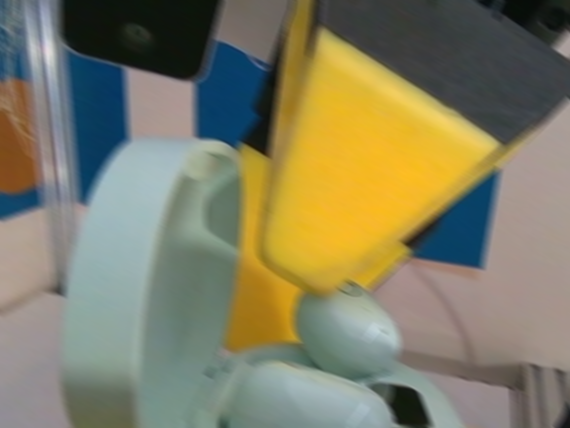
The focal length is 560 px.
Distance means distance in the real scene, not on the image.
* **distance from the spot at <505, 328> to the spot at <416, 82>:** 71 centimeters
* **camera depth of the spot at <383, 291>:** 77 centimeters
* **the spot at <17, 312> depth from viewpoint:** 81 centimeters
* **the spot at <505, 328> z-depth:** 72 centimeters
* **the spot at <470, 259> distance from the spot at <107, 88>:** 57 centimeters
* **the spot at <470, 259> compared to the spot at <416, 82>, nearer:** the spot at <416, 82>
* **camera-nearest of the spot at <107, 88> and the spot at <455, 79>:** the spot at <455, 79>
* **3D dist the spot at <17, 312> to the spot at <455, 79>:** 84 centimeters
